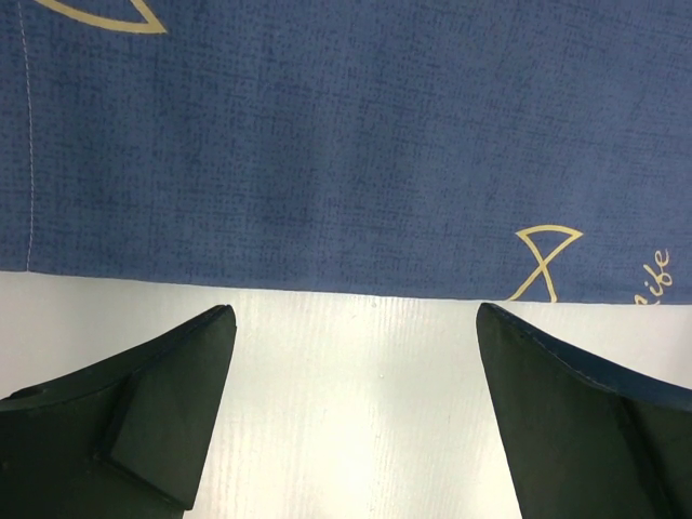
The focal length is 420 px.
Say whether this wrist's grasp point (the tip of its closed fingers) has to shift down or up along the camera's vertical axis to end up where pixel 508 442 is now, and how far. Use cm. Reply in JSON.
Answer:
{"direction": "down", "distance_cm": 3.3}

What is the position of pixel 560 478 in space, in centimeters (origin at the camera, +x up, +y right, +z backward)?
(-4.6, 4.4, -8.8)

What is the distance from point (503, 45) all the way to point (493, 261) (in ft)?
0.389

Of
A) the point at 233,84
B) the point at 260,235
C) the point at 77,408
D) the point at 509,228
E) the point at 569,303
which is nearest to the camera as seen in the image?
the point at 77,408

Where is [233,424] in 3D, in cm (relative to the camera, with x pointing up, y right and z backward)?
(-9.7, -7.0, -24.9)

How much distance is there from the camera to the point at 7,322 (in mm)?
196

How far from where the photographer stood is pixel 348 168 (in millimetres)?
215

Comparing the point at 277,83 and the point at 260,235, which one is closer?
the point at 277,83

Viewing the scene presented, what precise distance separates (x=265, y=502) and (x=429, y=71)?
0.279 metres

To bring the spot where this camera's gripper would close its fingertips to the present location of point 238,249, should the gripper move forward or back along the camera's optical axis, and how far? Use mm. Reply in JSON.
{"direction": "forward", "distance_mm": 61}

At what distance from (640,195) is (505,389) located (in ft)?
0.731

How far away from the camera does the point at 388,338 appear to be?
25.8 centimetres

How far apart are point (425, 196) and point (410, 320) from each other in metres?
0.077

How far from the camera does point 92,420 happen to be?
7.0cm

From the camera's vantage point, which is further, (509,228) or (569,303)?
(569,303)

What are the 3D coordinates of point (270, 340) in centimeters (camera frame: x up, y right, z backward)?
(-4.5, -4.5, -23.7)

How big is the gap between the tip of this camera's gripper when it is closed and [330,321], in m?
0.096

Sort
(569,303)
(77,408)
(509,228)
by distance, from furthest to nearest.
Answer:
(569,303) > (509,228) > (77,408)

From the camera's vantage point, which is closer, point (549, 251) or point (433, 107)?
point (433, 107)

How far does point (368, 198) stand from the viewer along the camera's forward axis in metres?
0.223

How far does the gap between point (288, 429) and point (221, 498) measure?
64 mm

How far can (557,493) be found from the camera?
8.9 cm

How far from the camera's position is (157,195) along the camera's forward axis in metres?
0.191

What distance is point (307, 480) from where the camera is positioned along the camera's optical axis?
0.280 meters

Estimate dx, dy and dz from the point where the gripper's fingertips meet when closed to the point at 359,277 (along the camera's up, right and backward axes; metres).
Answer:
(0.010, 0.003, -0.085)

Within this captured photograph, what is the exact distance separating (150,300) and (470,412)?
0.734ft

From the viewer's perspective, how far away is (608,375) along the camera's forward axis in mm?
83
